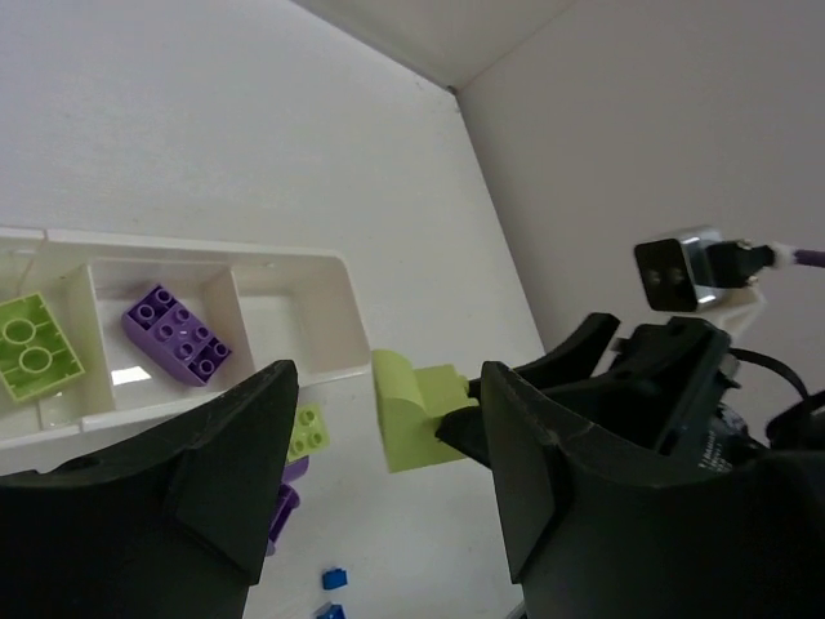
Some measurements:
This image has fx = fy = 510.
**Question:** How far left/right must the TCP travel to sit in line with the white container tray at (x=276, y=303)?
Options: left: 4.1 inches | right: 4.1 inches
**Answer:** left: 4.1 inches

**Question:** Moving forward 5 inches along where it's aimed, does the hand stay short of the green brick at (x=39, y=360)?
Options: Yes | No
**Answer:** No

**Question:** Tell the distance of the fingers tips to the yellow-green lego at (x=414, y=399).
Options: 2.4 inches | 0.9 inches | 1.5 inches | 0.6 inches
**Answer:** 2.4 inches

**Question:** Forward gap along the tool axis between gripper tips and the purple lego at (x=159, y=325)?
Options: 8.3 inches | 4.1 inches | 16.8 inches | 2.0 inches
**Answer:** 4.1 inches

